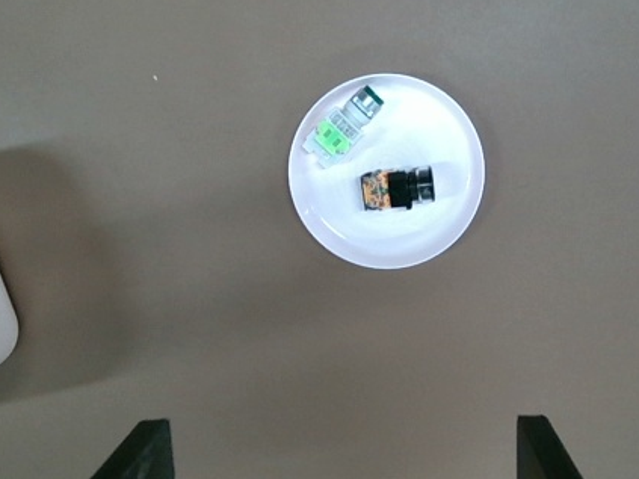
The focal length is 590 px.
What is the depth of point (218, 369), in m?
0.61
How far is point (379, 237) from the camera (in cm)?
57.3
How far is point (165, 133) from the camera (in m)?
0.57
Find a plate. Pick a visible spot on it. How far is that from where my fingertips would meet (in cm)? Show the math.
Where the fingertips would meet: at (344, 428), depth ≈ 16.4 cm
Plate: at (420, 129), depth ≈ 55.1 cm
Ahead = object depth - fingertip depth = 55.1 - 16.4 = 38.7 cm
Right of the fingertips ≈ 4.6 cm
Down from the fingertips ≈ -14.1 cm
Distance = √(ahead² + right² + down²) = √(38.7² + 4.6² + (-14.1)²) = 41.4 cm
